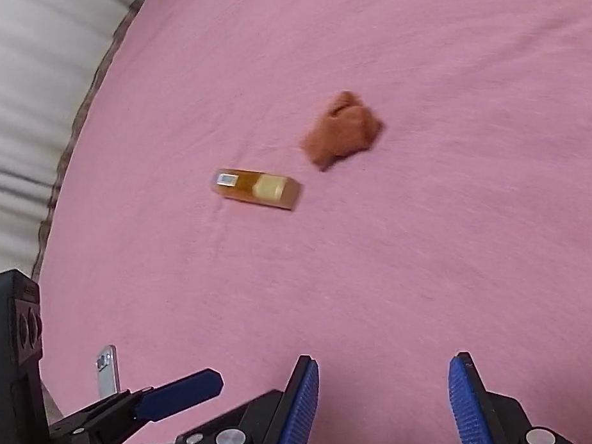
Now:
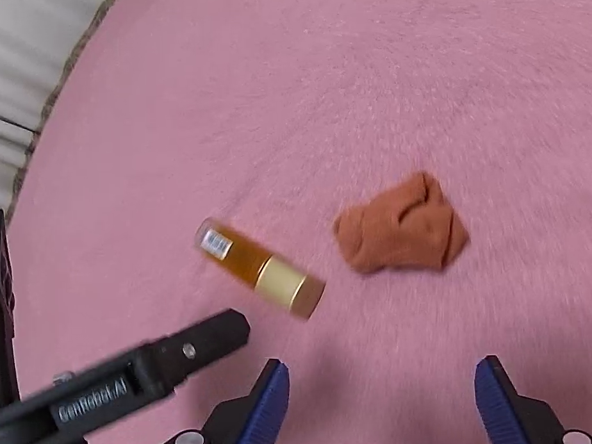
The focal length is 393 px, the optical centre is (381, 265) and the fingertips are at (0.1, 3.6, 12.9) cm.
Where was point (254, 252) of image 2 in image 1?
[253, 175]
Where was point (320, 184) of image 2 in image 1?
[292, 129]
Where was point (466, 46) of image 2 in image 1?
[374, 23]
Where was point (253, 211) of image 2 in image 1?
[250, 159]
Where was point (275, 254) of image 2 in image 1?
[266, 173]
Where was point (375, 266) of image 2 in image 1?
[329, 159]
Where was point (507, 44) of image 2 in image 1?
[399, 14]
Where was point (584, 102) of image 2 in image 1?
[448, 32]
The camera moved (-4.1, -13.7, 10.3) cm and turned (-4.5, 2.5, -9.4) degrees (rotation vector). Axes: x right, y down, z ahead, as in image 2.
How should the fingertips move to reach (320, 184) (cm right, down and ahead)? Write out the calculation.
Match in image 1: (292, 129)
Lens distortion: too large to triangulate
Depth ≈ 28.8 cm
Right of the camera ≈ -4.6 cm
Down from the camera ≈ -6.1 cm
Offset = (right, down, depth) − fingertips = (-4.6, -6.1, 28.8) − (0.1, 3.6, 12.9) = (-4.7, -9.7, 15.9) cm
Is that point where the fingertips would close? no
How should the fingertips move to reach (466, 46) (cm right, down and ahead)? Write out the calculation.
Match in image 1: (374, 23)
Lens distortion: too large to triangulate
Depth ≈ 26.2 cm
Right of the camera ≈ 6.5 cm
Down from the camera ≈ -16.7 cm
Offset = (right, down, depth) − fingertips = (6.5, -16.7, 26.2) − (0.1, 3.6, 12.9) = (6.4, -20.3, 13.3) cm
Is that point where the fingertips would close? no
